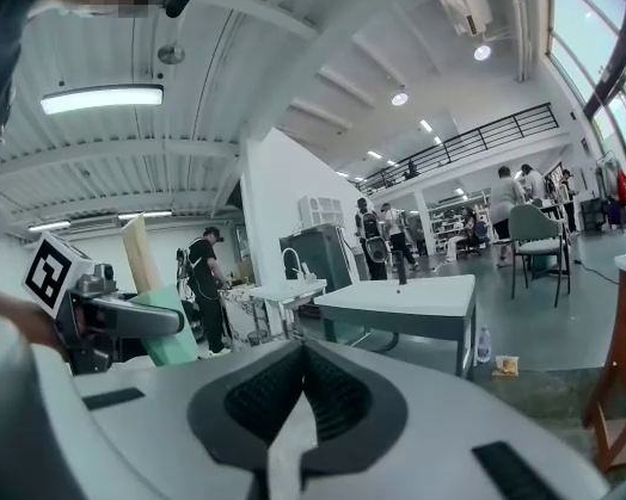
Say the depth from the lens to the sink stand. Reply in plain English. The depth is 68 centimetres.
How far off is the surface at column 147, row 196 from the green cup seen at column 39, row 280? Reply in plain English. I can't find the green cup in this picture.
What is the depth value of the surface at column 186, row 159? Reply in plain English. Roughly 237 centimetres from the viewpoint.
